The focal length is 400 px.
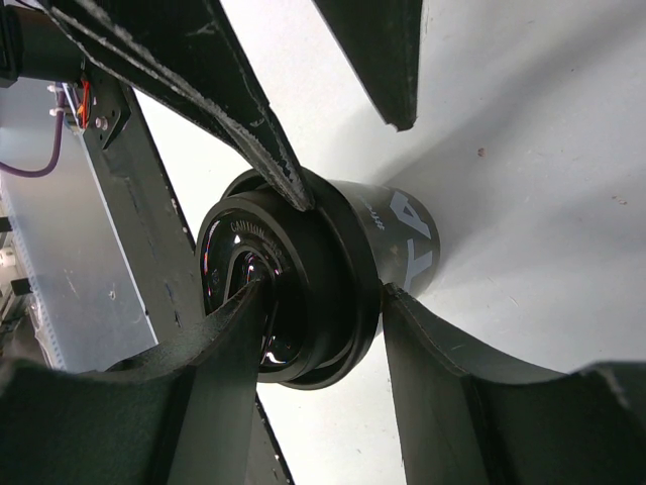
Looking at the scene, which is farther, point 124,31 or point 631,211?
point 631,211

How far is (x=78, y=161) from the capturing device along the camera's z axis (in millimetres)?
480

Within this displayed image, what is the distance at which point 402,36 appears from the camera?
0.103 meters

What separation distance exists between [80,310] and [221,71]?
594 mm

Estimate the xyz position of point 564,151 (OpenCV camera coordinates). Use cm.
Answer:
(10.2, -4.0, 16.8)

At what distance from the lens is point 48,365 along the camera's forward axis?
68.3cm

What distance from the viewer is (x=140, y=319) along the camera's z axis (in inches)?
17.13

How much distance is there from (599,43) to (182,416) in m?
0.193

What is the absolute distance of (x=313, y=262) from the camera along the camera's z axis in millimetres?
124

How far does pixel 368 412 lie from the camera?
0.851ft

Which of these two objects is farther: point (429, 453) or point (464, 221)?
point (464, 221)

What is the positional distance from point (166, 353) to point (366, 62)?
0.318 ft

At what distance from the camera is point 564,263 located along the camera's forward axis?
17.5 cm

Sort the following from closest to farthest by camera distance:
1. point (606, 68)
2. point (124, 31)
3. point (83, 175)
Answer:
point (124, 31) → point (606, 68) → point (83, 175)

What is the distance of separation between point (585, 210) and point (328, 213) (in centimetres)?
11.7

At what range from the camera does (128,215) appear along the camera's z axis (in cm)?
41.7

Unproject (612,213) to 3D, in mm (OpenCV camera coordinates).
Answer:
(117, -13, 161)

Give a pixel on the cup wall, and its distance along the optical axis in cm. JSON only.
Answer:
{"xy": [409, 237], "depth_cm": 16.5}
